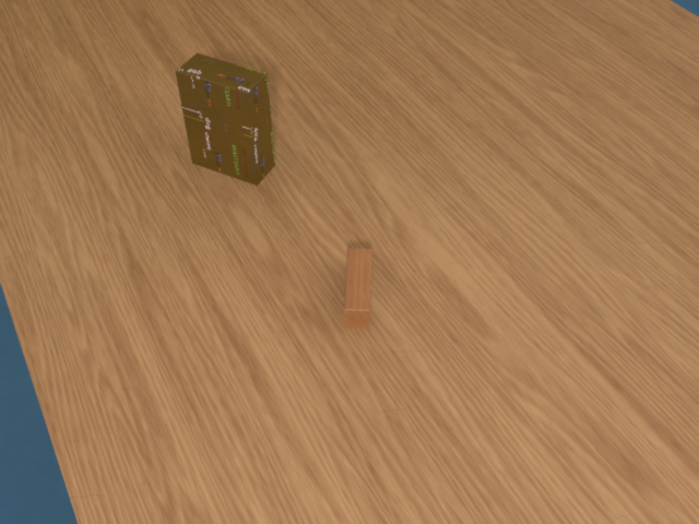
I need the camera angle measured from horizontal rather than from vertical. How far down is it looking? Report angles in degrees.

46

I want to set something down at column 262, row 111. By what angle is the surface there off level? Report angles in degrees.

90

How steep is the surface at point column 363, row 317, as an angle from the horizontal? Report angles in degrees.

90

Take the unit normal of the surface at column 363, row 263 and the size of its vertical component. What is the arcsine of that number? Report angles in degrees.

90

